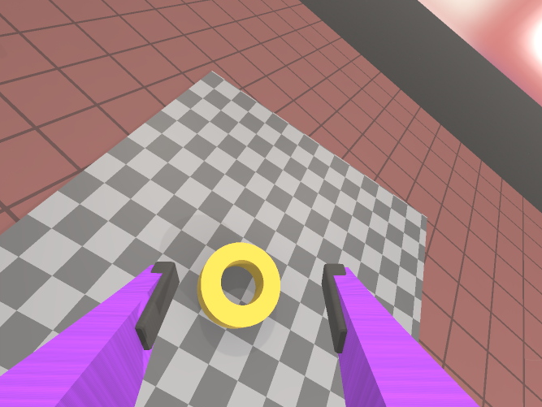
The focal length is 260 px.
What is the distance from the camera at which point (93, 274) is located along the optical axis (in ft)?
0.561

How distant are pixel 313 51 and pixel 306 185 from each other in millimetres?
270

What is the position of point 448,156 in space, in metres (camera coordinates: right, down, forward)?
(0.299, -0.079, 0.431)

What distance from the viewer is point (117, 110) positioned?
23.5cm

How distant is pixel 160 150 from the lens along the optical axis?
231 millimetres

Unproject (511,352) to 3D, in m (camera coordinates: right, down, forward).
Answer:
(0.264, 0.163, 0.282)

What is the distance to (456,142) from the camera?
465 millimetres

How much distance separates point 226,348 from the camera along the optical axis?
180 millimetres

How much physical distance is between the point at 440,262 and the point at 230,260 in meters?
0.260

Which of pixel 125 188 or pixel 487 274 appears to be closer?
pixel 125 188

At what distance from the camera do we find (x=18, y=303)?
0.151 m

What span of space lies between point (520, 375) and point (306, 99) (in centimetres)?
39.7

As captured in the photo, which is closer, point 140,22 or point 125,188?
point 125,188

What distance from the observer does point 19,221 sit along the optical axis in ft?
0.554

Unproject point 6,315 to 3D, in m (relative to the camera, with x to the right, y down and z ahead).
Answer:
(-0.150, 0.064, 0.147)

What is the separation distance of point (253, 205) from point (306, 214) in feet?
0.184

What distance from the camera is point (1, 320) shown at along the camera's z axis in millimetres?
145

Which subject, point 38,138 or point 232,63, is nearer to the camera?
point 38,138

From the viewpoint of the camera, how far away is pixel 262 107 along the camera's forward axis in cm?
30.8

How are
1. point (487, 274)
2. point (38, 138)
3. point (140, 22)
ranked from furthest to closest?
1. point (487, 274)
2. point (140, 22)
3. point (38, 138)

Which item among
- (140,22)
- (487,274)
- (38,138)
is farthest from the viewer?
(487,274)

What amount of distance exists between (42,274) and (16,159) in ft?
0.294

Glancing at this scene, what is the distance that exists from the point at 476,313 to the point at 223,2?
0.530 metres
